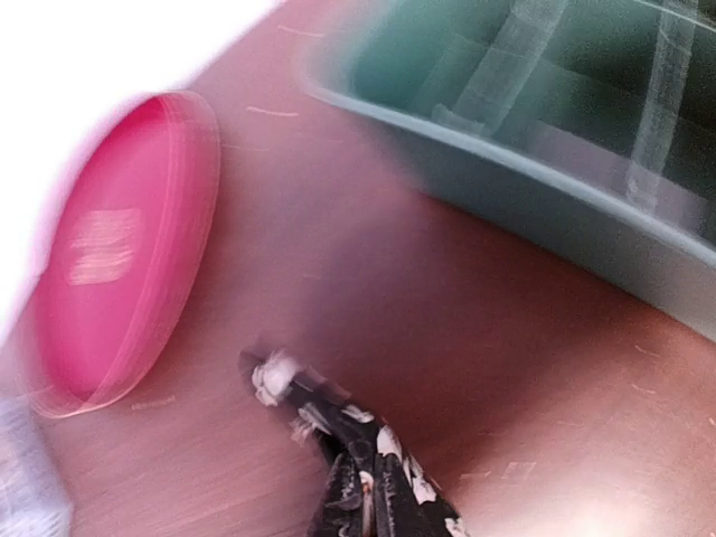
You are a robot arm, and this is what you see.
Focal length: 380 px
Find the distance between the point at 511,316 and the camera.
The distance from the camera to the point at 511,316 is 6.4 in.
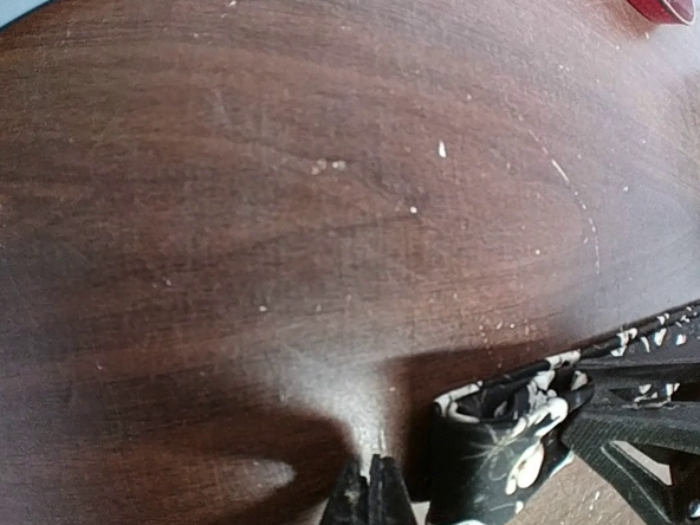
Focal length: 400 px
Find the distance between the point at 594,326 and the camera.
The distance from the camera to the point at 594,326 is 5.8 in.
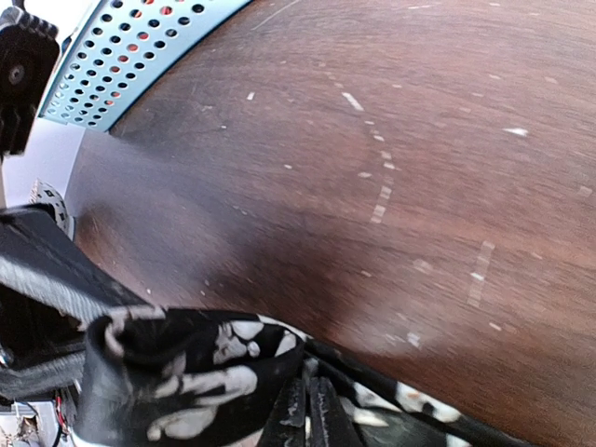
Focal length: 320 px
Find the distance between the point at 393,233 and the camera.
The distance from the camera to the point at 393,233 is 3.8 in.
